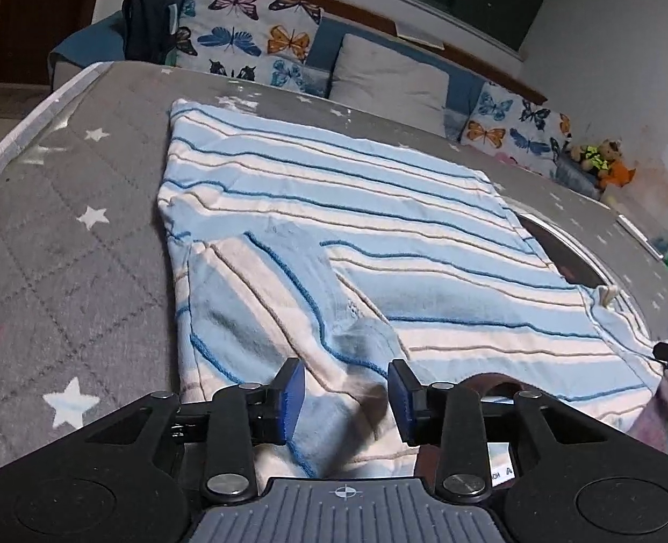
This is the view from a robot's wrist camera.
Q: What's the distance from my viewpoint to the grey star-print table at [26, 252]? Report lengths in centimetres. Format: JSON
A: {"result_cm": 18}
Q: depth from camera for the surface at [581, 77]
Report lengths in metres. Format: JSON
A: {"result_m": 2.13}
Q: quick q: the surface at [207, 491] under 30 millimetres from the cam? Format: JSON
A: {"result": false}
